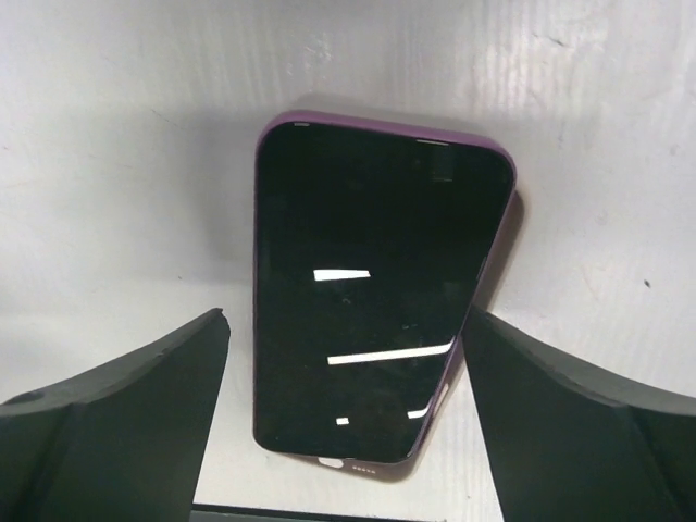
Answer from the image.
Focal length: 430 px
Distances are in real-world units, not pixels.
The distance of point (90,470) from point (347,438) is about 122 mm.
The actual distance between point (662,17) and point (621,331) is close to 103 mm.
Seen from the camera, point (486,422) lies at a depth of 124 mm.
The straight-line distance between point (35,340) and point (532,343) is 212 mm.
